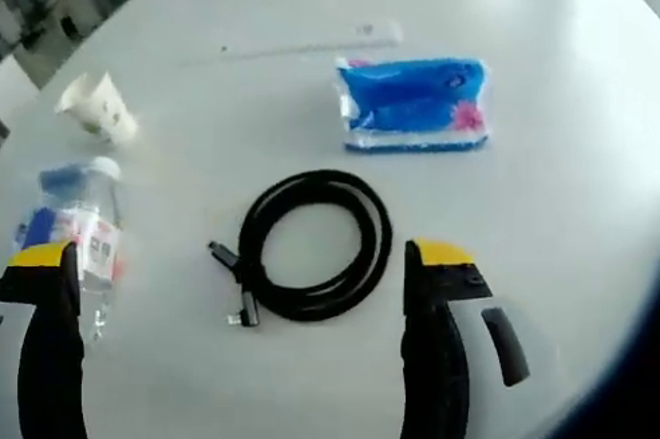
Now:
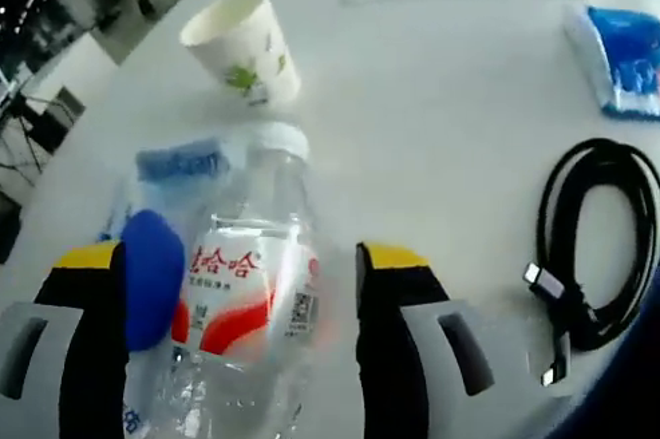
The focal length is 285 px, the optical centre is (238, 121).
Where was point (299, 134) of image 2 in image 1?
[113, 163]
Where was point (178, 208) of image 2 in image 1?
[60, 205]
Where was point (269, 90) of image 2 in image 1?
[111, 134]
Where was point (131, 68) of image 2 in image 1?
[42, 103]
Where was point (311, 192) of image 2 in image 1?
[125, 196]
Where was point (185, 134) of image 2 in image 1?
[70, 160]
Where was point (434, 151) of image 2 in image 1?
[192, 174]
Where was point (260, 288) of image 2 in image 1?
[75, 231]
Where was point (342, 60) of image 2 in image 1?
[163, 112]
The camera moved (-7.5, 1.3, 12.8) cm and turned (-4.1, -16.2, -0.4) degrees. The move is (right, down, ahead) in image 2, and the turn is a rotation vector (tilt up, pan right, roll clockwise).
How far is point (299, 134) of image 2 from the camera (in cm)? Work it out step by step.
Match in image 1: (113, 163)
Lens distortion: too large to triangulate
Depth ≈ 14.2 cm
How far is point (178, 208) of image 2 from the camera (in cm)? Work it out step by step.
Match in image 1: (60, 205)
Lens distortion: too large to triangulate
Depth ≈ 17.9 cm
